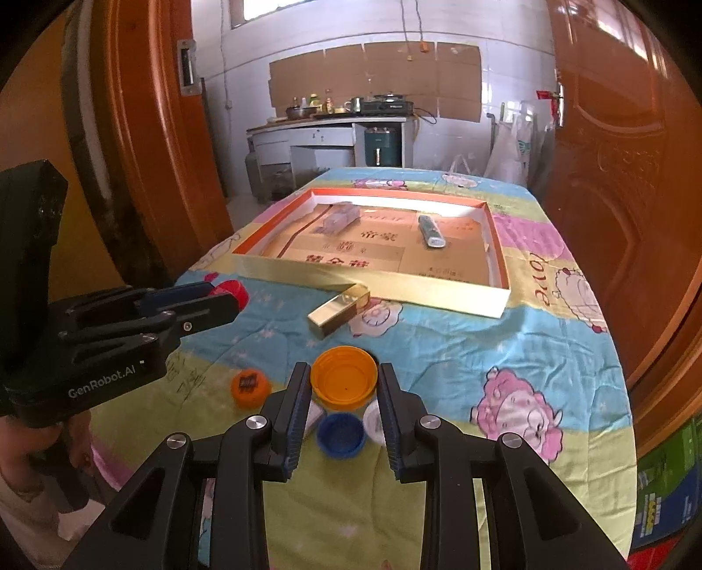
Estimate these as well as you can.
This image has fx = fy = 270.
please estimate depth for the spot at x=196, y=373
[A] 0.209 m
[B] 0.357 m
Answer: A
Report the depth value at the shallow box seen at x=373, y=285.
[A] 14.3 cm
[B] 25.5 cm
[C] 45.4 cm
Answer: B
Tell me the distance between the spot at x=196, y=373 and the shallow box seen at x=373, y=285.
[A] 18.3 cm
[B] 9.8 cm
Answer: A
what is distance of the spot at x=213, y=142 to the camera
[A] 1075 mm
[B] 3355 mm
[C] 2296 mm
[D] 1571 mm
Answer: C
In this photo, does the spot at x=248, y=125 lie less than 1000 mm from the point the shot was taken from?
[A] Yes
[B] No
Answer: B
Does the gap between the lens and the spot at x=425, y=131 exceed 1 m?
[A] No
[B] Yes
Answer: B
